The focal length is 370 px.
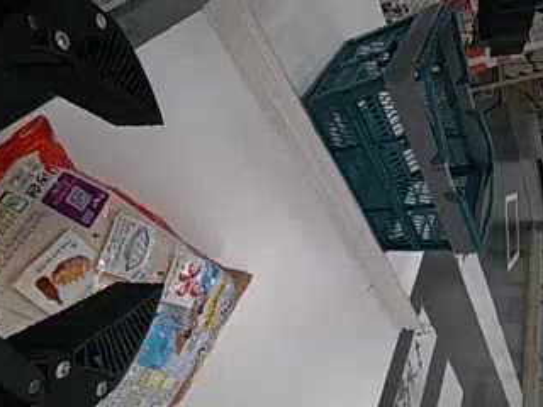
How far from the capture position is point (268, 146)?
0.433 meters

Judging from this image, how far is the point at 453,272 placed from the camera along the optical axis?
3265 mm

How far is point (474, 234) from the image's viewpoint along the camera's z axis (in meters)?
0.489

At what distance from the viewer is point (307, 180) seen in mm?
482

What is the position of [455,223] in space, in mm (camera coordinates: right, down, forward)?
(248, 26, 484)

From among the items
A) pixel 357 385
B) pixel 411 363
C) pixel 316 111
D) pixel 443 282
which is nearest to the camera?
pixel 316 111

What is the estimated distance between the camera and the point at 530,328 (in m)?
5.728

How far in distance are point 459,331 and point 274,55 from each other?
3583 millimetres

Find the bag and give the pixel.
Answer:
(126, 236)

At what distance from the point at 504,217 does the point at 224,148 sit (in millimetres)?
5859

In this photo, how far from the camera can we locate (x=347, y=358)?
52.2 cm

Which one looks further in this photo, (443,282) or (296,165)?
(443,282)

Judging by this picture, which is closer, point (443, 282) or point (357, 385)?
point (357, 385)

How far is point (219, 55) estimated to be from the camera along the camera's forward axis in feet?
1.268

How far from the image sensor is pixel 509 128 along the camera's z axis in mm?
6002

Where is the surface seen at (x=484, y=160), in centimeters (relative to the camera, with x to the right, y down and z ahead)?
(36.2, -7.4, 60.7)

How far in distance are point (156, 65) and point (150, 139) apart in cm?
6.9

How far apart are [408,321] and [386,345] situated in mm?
60
